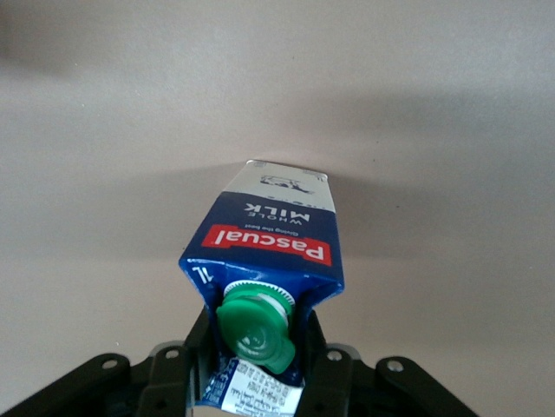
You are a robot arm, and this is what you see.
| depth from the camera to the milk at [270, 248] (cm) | 13.6 |
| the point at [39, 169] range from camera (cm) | 32.0 |
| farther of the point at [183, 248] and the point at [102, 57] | point at [183, 248] |
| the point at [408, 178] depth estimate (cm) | 31.1 |
